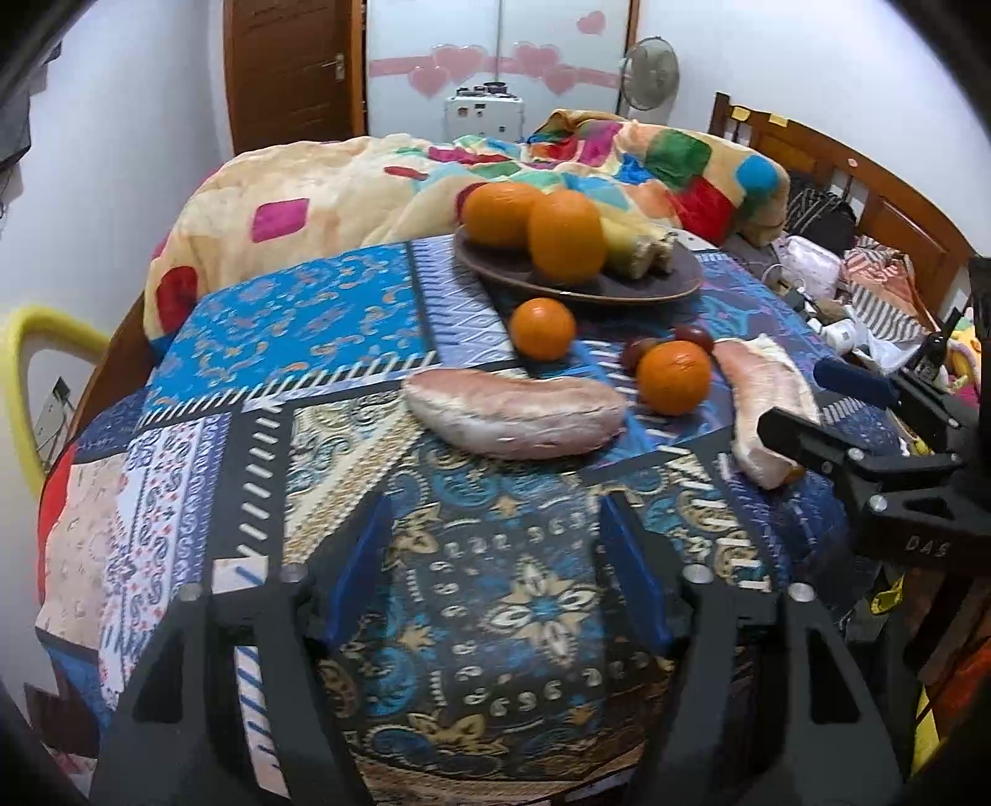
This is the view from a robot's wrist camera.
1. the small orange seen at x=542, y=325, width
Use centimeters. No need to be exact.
3 centimeters
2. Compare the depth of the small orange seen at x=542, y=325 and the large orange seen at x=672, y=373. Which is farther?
the small orange
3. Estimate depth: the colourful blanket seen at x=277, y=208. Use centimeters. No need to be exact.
45 centimeters
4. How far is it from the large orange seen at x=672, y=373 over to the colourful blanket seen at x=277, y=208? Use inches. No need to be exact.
23 inches
